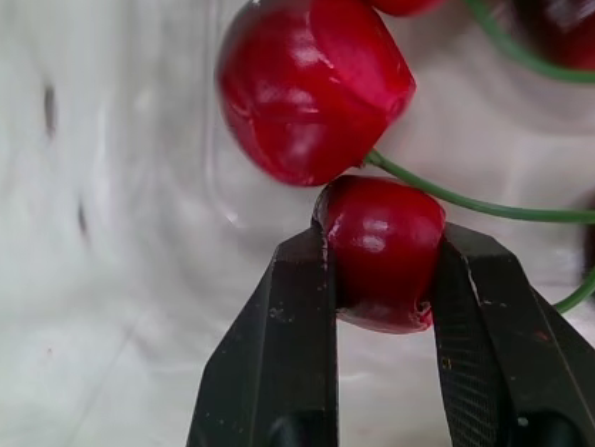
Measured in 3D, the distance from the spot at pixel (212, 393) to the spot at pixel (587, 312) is 3.0 inches.
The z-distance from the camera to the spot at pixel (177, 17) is 3.9 inches.
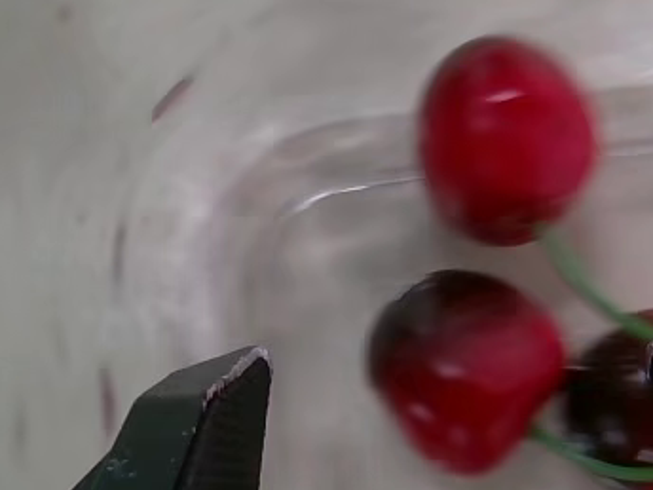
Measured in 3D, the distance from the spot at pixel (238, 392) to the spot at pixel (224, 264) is 2.1 inches.
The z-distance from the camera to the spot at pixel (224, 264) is 5.5 inches.
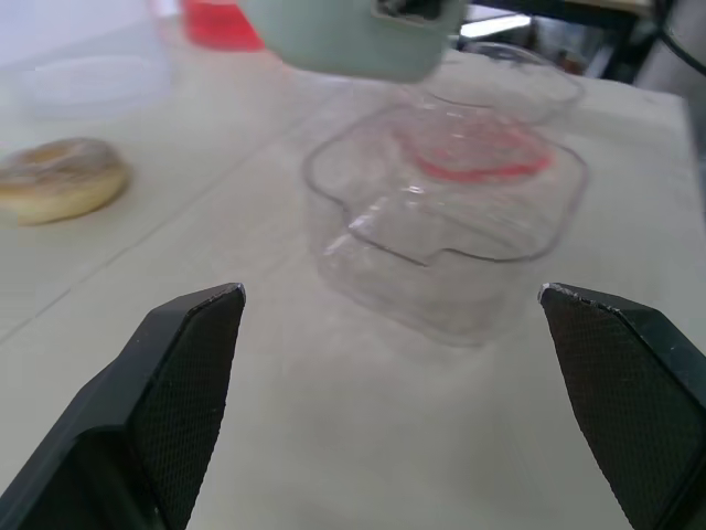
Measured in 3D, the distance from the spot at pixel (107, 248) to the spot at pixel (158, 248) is 1.4 inches.
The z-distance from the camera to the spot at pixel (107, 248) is 12.3 inches.
